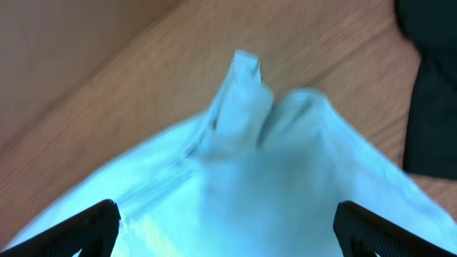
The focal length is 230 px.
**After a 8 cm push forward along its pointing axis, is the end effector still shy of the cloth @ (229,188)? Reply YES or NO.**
YES

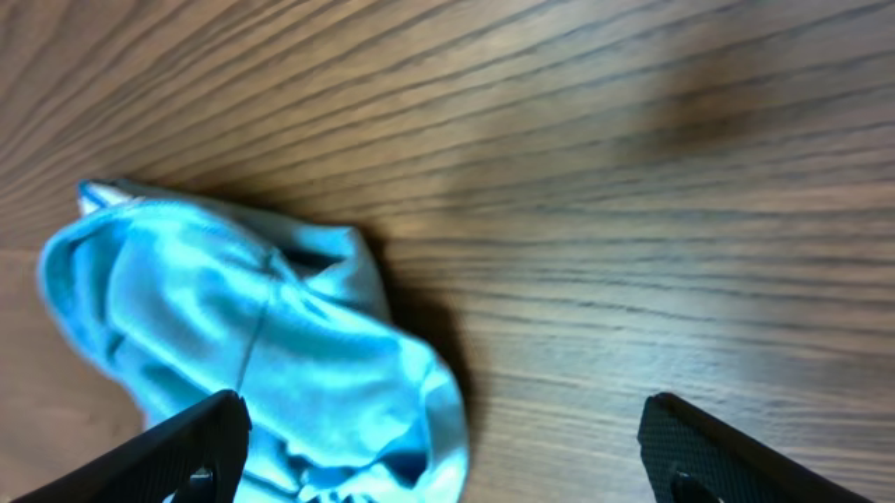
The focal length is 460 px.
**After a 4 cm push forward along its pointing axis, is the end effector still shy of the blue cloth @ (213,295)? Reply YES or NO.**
YES

